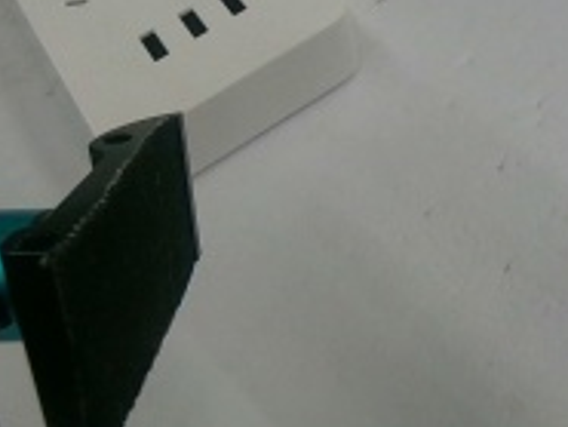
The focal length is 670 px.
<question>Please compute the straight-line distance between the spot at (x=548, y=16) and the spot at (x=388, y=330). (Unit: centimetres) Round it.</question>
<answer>My estimate is 12 centimetres.</answer>
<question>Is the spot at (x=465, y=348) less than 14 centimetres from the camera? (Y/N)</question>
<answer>N</answer>
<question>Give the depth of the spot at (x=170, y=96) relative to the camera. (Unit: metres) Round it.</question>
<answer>0.20 metres, roughly.</answer>
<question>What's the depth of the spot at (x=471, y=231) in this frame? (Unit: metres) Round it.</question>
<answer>The camera is 0.19 metres from the spot at (x=471, y=231).</answer>
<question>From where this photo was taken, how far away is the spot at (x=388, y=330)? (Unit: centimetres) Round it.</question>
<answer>19 centimetres.</answer>
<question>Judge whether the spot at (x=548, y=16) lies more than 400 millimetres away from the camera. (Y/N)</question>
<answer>N</answer>
